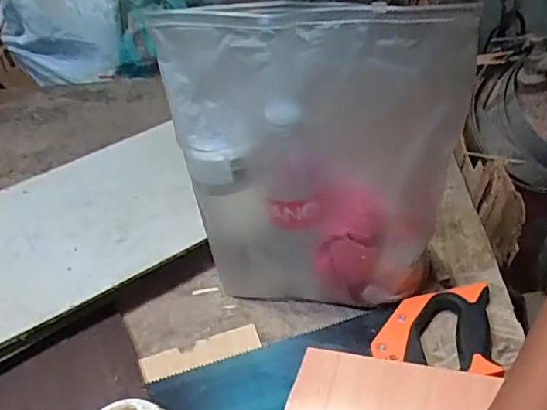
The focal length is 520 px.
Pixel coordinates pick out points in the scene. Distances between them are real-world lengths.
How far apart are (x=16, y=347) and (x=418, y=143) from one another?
0.457 m

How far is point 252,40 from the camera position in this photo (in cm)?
48.1

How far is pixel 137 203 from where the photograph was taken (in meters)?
0.706

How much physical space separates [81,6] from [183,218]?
809 millimetres

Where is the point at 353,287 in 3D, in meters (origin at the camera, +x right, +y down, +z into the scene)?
(0.085, 0.087, 0.539)

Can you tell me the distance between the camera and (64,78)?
1.325 meters

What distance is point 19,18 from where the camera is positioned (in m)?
1.254

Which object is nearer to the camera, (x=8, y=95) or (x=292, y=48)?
(x=292, y=48)

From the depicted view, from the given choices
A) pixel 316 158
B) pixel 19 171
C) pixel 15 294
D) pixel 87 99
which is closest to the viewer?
pixel 316 158

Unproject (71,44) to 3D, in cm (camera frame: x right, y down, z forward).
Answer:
(-42.8, -33.7, 127.1)

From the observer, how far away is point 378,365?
495 millimetres

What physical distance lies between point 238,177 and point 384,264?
168mm

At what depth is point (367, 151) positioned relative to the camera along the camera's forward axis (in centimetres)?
46.7

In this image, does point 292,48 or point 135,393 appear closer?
point 292,48

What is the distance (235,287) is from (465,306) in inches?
10.04

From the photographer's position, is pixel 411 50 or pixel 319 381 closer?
pixel 411 50

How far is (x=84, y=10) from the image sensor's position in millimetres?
1285

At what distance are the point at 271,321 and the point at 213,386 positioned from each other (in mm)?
99

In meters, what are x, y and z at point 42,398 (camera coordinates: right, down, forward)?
(-0.231, 0.197, 0.541)

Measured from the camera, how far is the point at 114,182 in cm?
74.0

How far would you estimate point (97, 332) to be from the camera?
0.602 metres

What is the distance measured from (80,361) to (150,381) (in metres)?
0.085

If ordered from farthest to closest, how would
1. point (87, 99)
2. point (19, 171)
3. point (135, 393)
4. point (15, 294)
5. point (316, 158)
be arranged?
point (87, 99), point (19, 171), point (15, 294), point (135, 393), point (316, 158)
